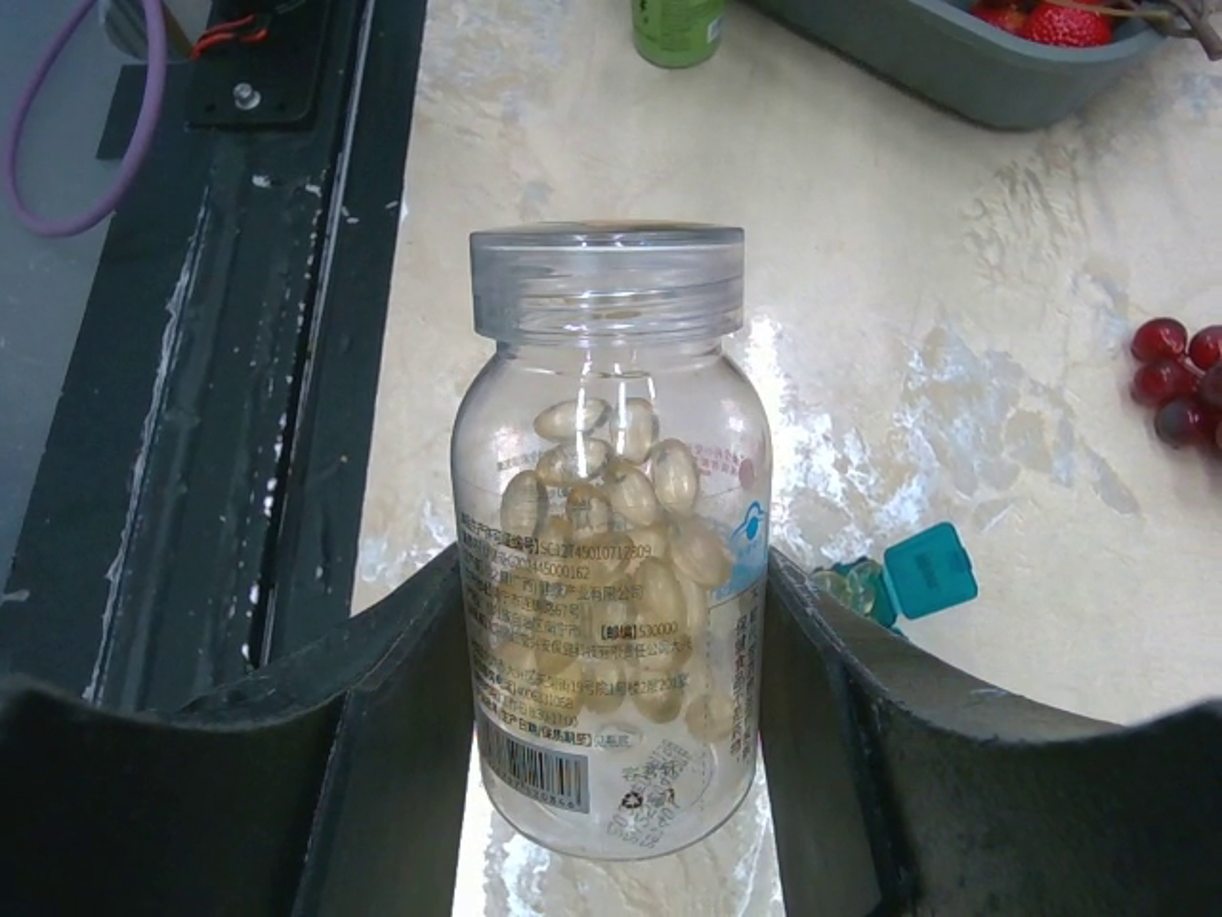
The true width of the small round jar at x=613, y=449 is 1.8 inches.
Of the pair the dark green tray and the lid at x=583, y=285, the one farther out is the dark green tray.
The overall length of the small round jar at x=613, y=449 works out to 3.7 inches.
